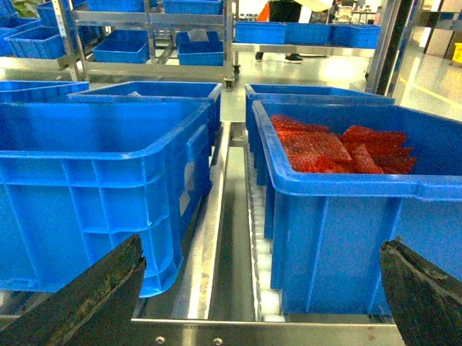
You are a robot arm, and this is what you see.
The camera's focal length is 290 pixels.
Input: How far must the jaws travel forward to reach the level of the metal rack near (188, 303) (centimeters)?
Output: approx. 12.3 cm
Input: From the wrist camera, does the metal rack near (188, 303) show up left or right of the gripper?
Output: left
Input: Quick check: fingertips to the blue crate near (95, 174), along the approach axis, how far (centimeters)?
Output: approx. 14.1 cm
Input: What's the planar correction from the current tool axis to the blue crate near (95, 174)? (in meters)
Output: left 0.134 m, then down 0.053 m
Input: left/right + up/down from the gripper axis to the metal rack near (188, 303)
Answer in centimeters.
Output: left 6.2 cm, then down 20.1 cm
